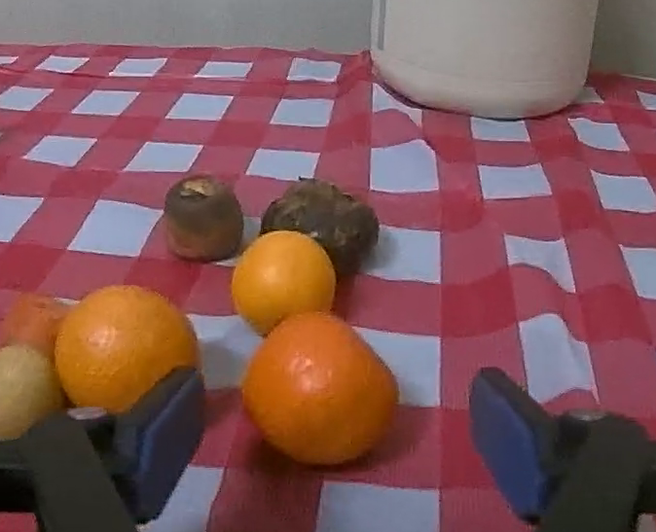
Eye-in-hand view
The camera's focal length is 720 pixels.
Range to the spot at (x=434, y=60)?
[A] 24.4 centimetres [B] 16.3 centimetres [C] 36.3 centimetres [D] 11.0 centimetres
[C]
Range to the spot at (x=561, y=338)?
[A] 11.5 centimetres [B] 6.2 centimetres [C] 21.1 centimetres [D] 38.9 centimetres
[C]
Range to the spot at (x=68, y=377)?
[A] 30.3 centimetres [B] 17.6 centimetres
[B]
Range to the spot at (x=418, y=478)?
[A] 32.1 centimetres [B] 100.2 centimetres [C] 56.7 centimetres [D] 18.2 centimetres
[D]
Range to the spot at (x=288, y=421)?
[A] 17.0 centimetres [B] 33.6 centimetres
[A]
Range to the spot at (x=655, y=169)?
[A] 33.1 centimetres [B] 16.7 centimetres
[A]
